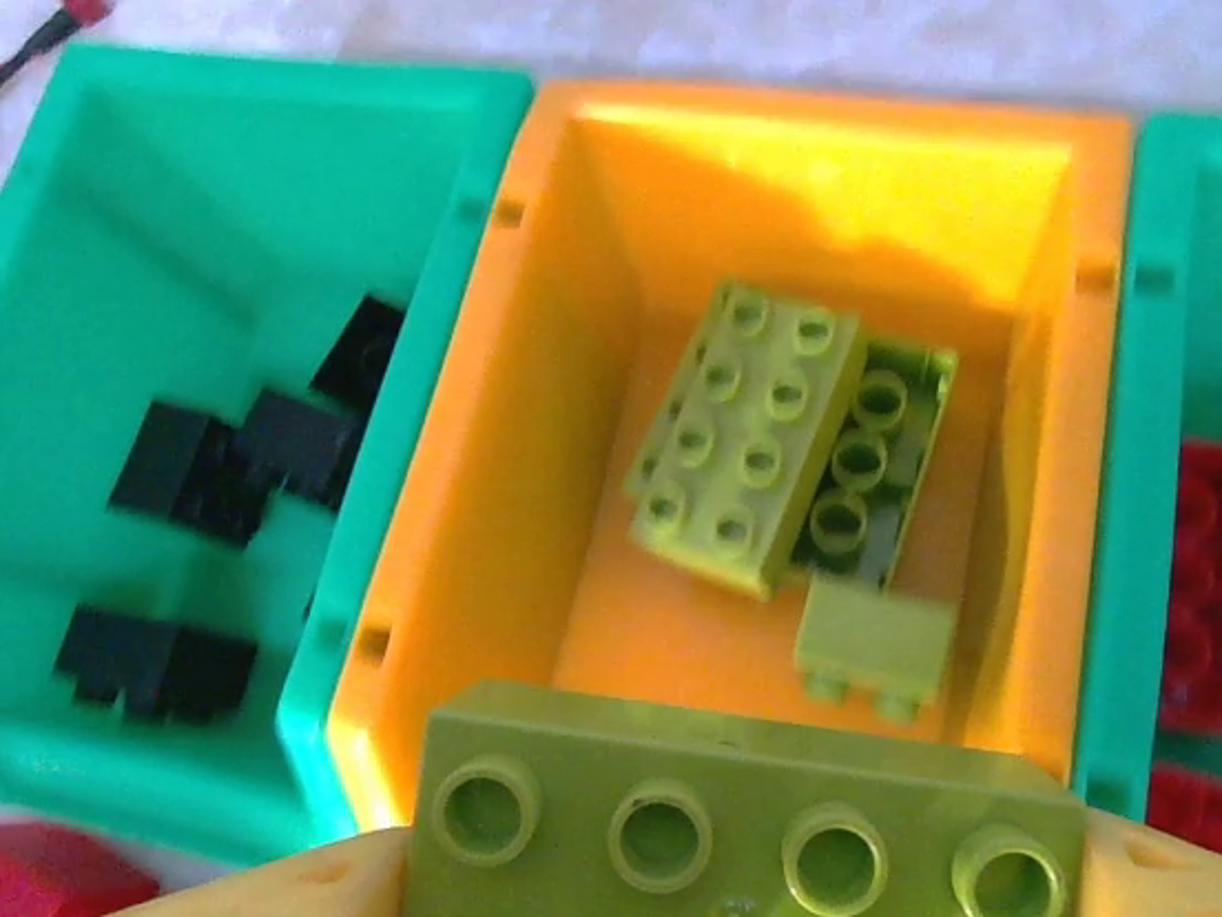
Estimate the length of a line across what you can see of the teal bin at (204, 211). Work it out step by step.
True span ≈ 18.2 cm
Edges: (100, 826), (286, 62)
Span in the image = √((286 - 100)² + (826 - 62)²) = 786 px
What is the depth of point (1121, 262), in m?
0.155
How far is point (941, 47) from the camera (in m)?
0.263
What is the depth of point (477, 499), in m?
0.169
